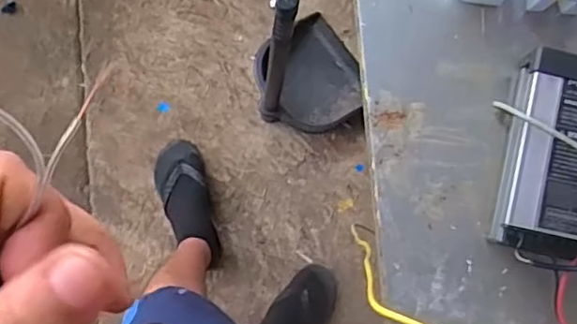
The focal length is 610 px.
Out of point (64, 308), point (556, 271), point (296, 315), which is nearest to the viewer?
point (64, 308)

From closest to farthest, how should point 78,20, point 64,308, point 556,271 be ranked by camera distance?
point 64,308, point 556,271, point 78,20

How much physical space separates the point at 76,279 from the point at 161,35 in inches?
50.13

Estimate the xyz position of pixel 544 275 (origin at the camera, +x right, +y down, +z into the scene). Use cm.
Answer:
(23.4, 10.4, 53.8)

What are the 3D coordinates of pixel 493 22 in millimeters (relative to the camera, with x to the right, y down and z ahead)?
(199, -136, 578)

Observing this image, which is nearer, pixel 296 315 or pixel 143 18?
pixel 296 315

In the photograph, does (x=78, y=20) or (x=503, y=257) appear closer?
(x=503, y=257)

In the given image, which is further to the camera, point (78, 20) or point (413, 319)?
point (78, 20)

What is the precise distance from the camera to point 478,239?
1.804ft

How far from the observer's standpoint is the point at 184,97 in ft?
4.492

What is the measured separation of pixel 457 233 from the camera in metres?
0.551

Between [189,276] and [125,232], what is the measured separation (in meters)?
0.321

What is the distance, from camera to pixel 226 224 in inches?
52.07

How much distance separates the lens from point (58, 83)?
4.468 ft

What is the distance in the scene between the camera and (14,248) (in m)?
0.193

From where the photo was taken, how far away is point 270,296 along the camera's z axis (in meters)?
1.293

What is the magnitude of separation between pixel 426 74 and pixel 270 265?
2.661ft

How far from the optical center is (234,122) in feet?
4.421

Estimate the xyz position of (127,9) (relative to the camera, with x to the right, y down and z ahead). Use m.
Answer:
(-0.350, -0.335, 1.397)

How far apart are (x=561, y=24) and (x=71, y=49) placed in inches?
42.12

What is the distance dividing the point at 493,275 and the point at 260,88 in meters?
0.847

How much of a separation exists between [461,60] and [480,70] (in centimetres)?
2.1

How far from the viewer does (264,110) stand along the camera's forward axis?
133.5 centimetres
